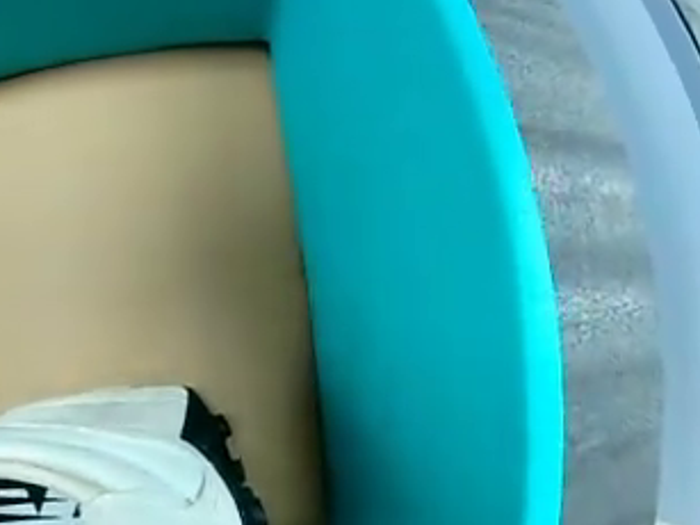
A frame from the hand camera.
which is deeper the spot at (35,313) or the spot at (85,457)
the spot at (35,313)

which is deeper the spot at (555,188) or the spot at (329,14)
the spot at (555,188)

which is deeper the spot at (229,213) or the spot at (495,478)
the spot at (229,213)

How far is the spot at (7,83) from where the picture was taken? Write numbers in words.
eighteen centimetres

